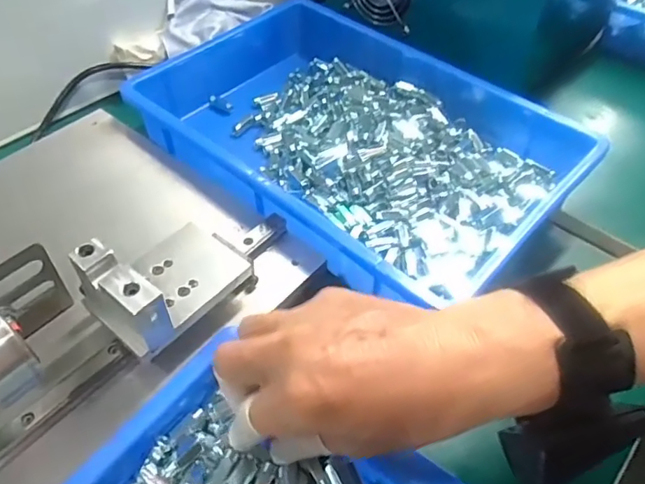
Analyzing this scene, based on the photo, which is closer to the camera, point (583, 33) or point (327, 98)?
point (327, 98)

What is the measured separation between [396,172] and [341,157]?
0.175 feet

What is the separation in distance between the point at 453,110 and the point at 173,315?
0.34 meters

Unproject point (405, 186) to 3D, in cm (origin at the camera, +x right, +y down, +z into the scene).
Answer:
(7.2, -4.8, 46.5)

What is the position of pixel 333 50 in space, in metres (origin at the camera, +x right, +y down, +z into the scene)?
(0.012, -0.212, 0.585)

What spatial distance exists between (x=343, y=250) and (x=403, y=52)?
25.7cm

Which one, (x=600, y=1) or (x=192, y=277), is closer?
(x=192, y=277)

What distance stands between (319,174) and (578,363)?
11.29 inches

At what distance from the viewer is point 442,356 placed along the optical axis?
9.61 inches

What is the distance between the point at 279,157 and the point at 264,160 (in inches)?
0.58

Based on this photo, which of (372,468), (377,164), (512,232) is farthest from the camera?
(377,164)

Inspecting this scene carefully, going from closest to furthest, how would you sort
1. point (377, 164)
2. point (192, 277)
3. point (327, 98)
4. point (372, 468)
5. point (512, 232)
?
point (372, 468), point (192, 277), point (512, 232), point (377, 164), point (327, 98)

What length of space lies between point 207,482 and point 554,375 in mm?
197

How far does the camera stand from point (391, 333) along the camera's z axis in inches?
9.98

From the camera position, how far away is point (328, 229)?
1.239ft

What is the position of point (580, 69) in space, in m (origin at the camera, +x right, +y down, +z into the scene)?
(0.325, -0.217, 0.677)

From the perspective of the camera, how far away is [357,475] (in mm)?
305

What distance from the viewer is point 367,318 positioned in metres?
0.26

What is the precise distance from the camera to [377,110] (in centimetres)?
50.0

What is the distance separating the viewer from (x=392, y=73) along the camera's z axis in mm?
554

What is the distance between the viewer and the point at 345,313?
0.27m

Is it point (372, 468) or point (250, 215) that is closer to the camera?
point (372, 468)

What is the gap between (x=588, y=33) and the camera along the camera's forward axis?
2.148ft
